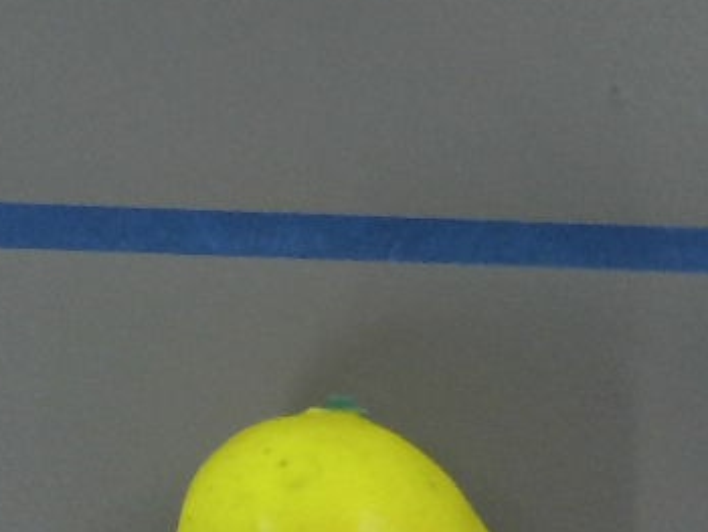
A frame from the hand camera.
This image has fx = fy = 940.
The camera sees pixel <223, 344> at a depth of 19.7 cm.
In the real scene, pixel <55, 73> and pixel <229, 357> are separated by 7.1 cm, point to point.
The distance from the camera to pixel <229, 357> is 19.7 cm.
